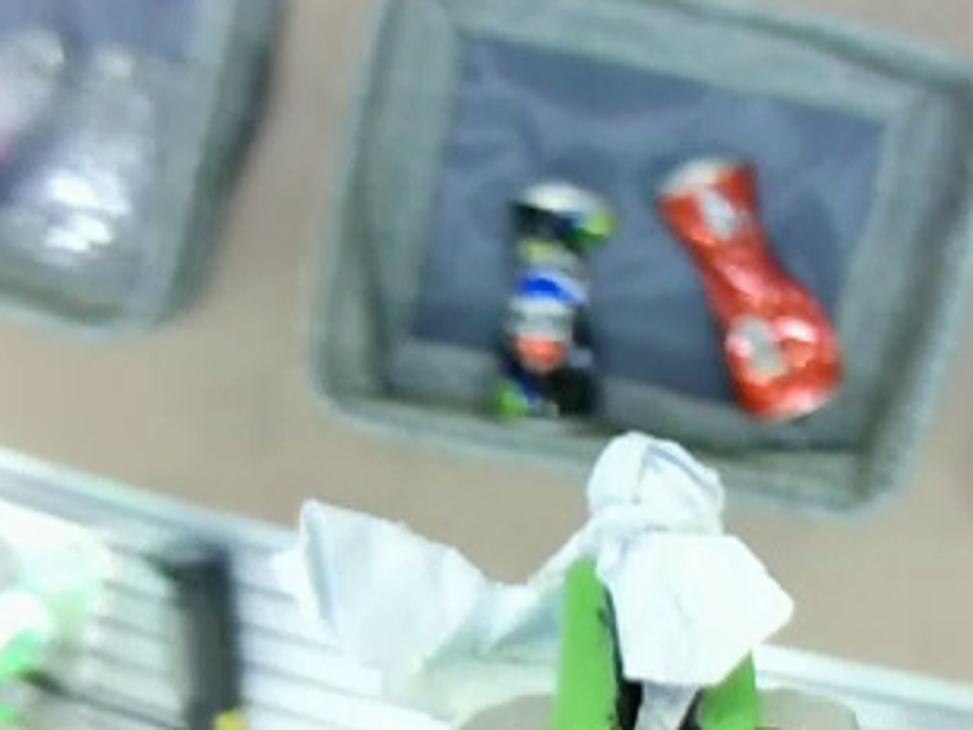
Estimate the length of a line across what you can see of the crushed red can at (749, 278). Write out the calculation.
Actual size ≈ 12.7 cm
Edges: (701, 160), (804, 411)
Apparent size = √((804 − 701)² + (411 − 160)²) = 271 px
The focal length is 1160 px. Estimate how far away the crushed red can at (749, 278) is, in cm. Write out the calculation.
Depth = focal length × actual size / apparent size = 1160 × 12.7 / 271 = 54.4 cm
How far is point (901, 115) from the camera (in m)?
0.553
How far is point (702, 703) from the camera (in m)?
0.121
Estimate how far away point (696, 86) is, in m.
0.557
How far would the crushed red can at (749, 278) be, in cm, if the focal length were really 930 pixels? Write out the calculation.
Depth = focal length × actual size / apparent size = 930 × 12.7 / 271 = 43.6 cm
